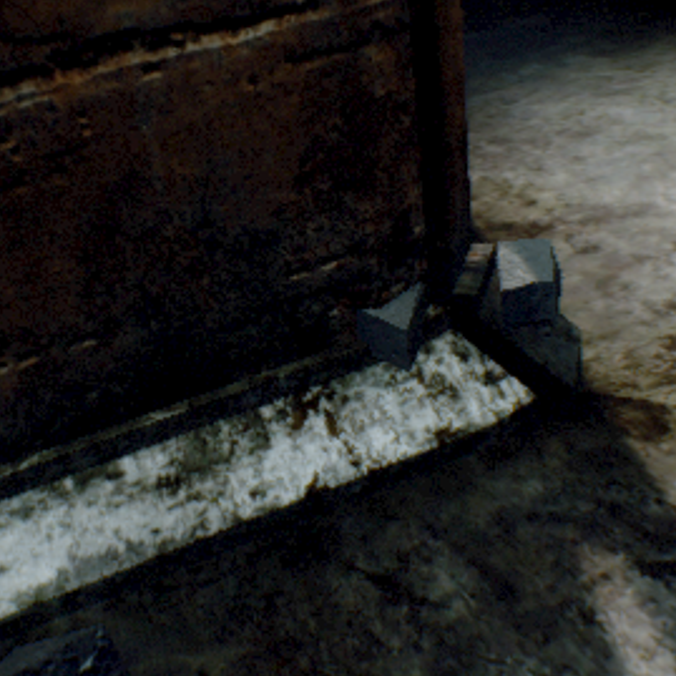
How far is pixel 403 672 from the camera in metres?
0.92

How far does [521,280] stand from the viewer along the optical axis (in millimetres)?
1102

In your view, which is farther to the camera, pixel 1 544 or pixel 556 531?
pixel 556 531

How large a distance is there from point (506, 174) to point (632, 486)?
3.10ft

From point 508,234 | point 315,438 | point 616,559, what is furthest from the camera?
point 508,234

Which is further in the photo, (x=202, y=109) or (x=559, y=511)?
(x=559, y=511)

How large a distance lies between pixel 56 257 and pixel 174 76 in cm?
24

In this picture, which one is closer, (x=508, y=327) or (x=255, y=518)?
(x=255, y=518)

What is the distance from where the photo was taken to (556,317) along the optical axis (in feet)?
4.13

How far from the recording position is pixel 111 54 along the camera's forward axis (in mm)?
775

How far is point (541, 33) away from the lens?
274 cm

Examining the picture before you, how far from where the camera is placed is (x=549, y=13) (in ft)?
9.64

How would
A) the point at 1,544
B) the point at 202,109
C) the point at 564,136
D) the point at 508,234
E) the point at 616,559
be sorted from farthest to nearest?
1. the point at 564,136
2. the point at 508,234
3. the point at 616,559
4. the point at 1,544
5. the point at 202,109

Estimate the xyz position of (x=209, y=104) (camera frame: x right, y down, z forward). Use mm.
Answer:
(-143, -260, 852)

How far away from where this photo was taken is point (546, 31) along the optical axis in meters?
2.76

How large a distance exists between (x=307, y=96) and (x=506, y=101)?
4.89 ft

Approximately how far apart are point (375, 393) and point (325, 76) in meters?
0.43

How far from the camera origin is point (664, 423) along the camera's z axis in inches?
46.8

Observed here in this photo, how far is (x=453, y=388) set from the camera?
1149 millimetres

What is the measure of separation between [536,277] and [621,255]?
50cm

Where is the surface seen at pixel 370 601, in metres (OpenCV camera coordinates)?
(0.03, 0.29, 0.99)

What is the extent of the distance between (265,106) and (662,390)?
2.34 feet

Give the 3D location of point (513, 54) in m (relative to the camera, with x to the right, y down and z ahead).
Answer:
(0.55, -0.92, 2.60)
